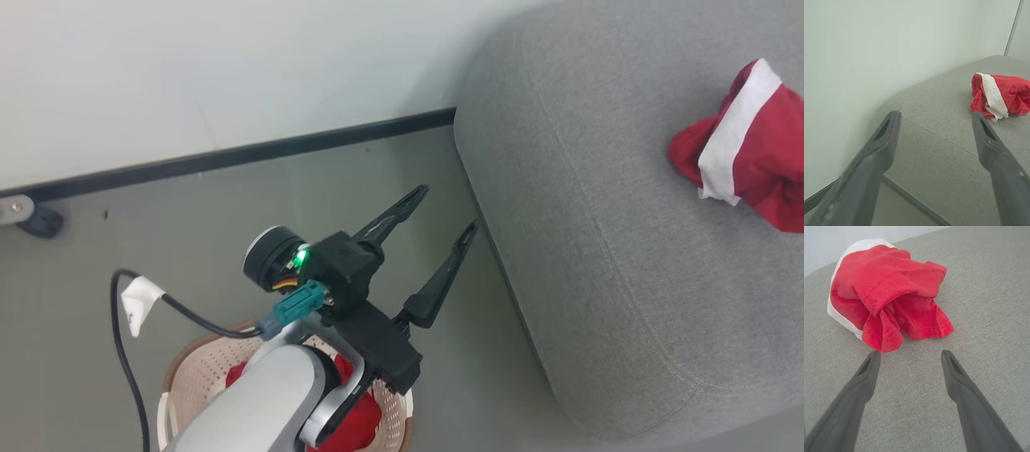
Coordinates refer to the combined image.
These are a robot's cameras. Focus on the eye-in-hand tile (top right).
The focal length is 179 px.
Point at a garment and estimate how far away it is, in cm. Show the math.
Position in the image: (1004, 95)
Edge pixels: (1004, 117), (1008, 76)
Span in pixels = sqrt((1008 - 1004)**2 + (117 - 76)**2) = 41 px
True span ~ 10.2 cm
Depth = focal length * true span / span in pixels = 179 * 10.2 / 41 = 44.5 cm
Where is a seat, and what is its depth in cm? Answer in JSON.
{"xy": [956, 142], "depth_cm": 41.4}
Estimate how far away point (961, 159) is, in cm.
40.0
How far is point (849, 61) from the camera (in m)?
0.457
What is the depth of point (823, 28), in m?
0.374
